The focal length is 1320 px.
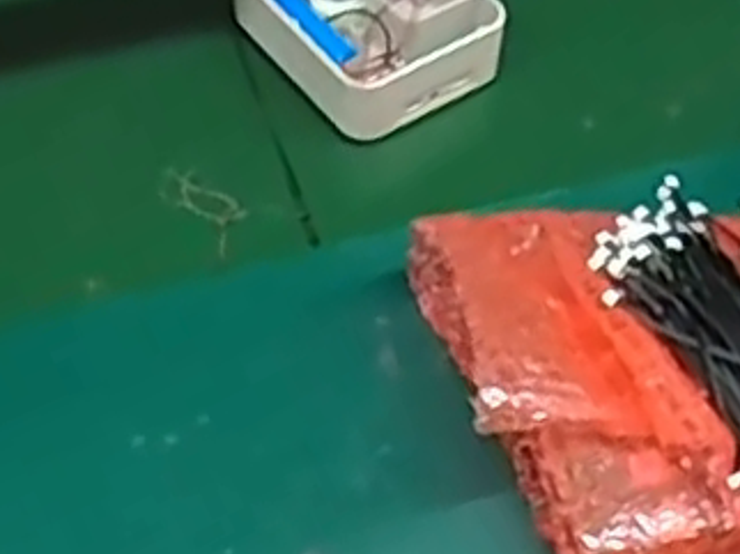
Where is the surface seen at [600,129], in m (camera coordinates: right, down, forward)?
(0.117, -0.075, 0.675)

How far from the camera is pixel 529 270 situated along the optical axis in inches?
21.96

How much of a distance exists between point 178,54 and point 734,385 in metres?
0.35

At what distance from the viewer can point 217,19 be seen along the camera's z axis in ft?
2.34

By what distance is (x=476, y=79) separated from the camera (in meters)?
0.69

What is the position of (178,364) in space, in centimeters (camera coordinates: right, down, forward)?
(-8.5, 3.9, 58.1)

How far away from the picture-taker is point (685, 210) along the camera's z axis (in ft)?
1.88

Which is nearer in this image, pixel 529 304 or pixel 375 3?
pixel 529 304

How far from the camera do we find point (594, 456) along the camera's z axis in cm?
51.1

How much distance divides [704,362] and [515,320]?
75 millimetres

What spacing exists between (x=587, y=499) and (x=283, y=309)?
16.9 centimetres

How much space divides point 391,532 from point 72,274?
205 millimetres

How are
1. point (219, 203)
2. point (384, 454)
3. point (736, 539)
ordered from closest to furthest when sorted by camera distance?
point (736, 539)
point (384, 454)
point (219, 203)

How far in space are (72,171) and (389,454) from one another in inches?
8.88

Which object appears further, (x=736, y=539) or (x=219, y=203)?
(x=219, y=203)

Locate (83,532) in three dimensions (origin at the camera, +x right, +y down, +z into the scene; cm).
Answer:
(-11.7, 10.4, 53.7)

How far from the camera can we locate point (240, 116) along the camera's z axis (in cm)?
67.9

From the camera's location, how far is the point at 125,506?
1.775ft

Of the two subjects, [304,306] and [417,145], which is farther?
[417,145]

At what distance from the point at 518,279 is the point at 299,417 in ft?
0.36

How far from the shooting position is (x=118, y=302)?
2.003ft

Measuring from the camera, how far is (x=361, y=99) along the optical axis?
65.7 cm

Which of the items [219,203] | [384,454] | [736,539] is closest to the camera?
[736,539]
